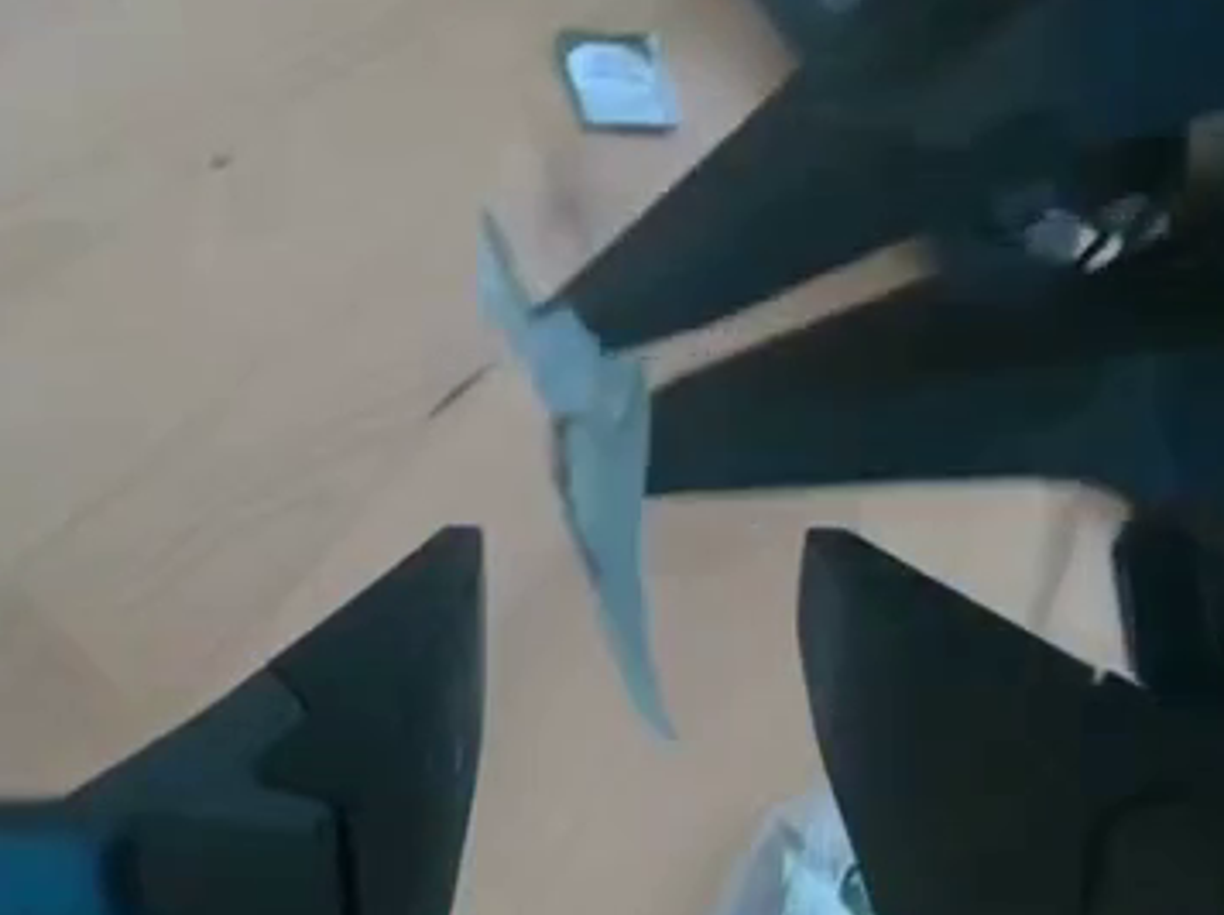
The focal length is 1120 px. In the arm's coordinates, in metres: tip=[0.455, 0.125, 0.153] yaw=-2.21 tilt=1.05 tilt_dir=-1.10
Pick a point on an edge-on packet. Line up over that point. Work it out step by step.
Edge-on packet: pixel (588, 478)
Where the gripper would land: (83, 839)
Offset right in the picture ~ -0.007 m (measured parallel to the ground, though from here the point appears right of the landing spot)
Offset up in the picture ~ 0.012 m
Picture right, in the arm's axes = (cos(yaw), sin(yaw)) = (cos(-2.21), sin(-2.21)) = (-0.597, -0.803)
Picture up, in the arm's axes = (-sin(yaw), cos(yaw)) = (0.803, -0.597)
Move = offset right * picture right + offset up * picture up = -0.007 * (-0.597, -0.803) + 0.012 * (0.803, -0.597) = (0.014, -0.002) m
Goal = tip + move = (0.455, 0.125) + (0.014, -0.002) = (0.469, 0.123) m
Distance to move = sqrt(0.014**2 + (-0.002)**2) = 0.014 m
Lined up to begin with (within 0.02 m)? 0.014 < 0.02, so yes
